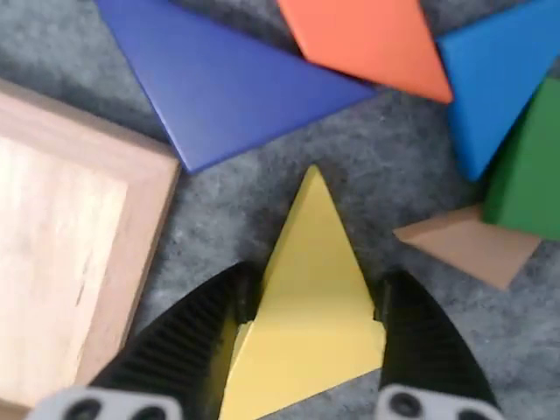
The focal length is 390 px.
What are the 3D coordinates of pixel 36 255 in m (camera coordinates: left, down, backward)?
(0.073, 0.013, -0.114)

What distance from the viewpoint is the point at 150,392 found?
0.077 meters

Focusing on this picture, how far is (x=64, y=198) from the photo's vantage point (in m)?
0.108

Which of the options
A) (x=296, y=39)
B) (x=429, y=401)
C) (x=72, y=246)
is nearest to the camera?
(x=429, y=401)

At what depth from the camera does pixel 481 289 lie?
12.1 centimetres

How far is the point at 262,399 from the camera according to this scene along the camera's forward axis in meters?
0.130

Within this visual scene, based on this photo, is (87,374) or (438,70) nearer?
(438,70)

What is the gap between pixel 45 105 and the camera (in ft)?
0.303

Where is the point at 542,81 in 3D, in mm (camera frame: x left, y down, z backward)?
(-56, -28, -87)

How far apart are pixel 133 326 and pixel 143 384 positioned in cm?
5.4

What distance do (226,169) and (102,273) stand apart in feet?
0.163

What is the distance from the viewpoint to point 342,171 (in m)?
0.106

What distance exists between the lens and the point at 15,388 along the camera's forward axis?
13.5 cm

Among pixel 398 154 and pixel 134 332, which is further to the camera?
pixel 134 332

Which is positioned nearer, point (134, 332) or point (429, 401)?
point (429, 401)

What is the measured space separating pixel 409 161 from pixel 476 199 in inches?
0.88

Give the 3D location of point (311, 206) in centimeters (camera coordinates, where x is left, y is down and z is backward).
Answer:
(-0.6, -0.1, -10.1)

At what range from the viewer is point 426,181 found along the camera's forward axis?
0.350 ft

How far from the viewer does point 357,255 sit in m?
0.116

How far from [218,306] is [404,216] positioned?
0.056 metres

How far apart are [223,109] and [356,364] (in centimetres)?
8.7

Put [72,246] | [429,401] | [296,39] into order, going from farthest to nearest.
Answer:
[72,246]
[296,39]
[429,401]

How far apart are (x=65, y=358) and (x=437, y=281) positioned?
0.122 metres
